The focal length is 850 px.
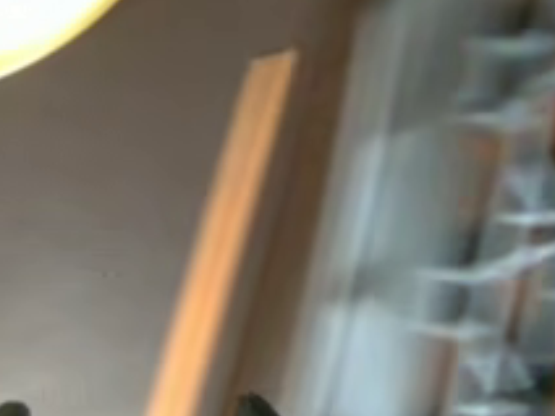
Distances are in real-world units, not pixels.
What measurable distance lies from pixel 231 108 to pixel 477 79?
71 millimetres

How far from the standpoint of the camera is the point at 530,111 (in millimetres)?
258

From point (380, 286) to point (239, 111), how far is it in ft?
0.220

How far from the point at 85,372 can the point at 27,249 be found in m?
0.043

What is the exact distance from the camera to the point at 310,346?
0.264m

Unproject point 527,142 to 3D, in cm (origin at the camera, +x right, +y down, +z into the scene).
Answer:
(6.9, -1.9, 25.8)

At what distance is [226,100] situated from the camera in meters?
0.263

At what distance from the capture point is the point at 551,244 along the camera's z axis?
258mm

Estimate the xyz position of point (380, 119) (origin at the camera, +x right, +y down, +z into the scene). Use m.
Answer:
(0.029, -0.027, 0.260)

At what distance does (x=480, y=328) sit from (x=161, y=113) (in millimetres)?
112

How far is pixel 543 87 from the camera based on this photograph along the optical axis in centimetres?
25.8

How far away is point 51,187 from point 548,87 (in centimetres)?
15.0

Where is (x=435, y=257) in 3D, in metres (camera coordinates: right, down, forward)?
(0.044, 0.014, 0.261)

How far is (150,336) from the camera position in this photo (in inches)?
10.45

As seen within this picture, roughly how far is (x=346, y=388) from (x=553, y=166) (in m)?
0.087

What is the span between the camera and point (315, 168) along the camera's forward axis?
0.862ft

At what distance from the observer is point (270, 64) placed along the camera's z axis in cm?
26.2

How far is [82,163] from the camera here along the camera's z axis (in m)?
0.263
